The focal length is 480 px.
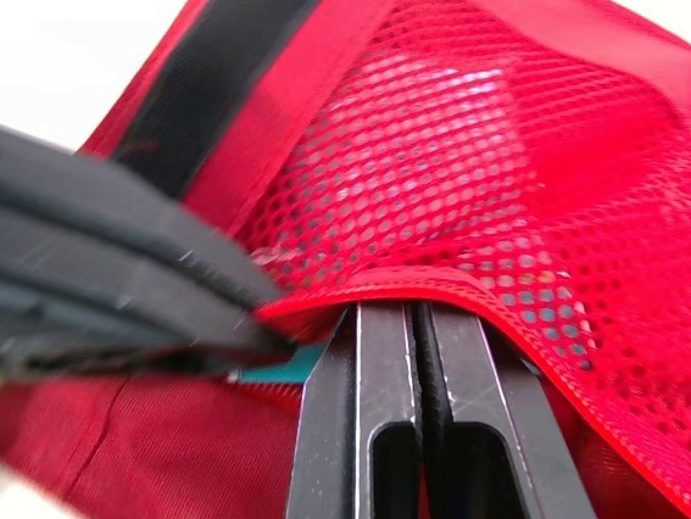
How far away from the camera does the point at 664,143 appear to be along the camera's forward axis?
0.14 meters

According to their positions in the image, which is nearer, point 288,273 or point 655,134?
point 288,273

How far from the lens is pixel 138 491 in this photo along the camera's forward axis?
96 millimetres

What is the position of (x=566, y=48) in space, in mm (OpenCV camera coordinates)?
(70, -67, 148)

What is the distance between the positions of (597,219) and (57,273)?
12.0 centimetres

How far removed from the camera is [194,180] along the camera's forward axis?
0.376 ft

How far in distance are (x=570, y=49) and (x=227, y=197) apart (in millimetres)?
118

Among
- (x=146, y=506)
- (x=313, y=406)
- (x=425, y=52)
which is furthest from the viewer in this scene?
(x=425, y=52)

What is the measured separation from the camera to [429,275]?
76 millimetres

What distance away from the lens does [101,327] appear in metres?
0.07

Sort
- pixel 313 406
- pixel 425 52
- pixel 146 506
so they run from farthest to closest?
pixel 425 52
pixel 146 506
pixel 313 406

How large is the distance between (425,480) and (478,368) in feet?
0.06

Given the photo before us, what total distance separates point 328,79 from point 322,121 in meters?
0.01

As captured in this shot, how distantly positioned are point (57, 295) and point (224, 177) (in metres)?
0.05

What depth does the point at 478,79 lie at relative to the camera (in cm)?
13.6

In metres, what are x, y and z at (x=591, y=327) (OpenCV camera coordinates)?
(0.055, 0.015, 0.106)

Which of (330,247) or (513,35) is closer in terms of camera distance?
(330,247)

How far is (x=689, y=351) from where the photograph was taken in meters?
0.10

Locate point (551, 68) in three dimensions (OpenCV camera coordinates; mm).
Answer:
(64, -59, 145)

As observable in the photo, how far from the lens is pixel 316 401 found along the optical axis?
0.205 ft

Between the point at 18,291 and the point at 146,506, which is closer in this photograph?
the point at 18,291

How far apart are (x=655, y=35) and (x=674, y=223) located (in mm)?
91

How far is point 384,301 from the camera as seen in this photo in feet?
0.24
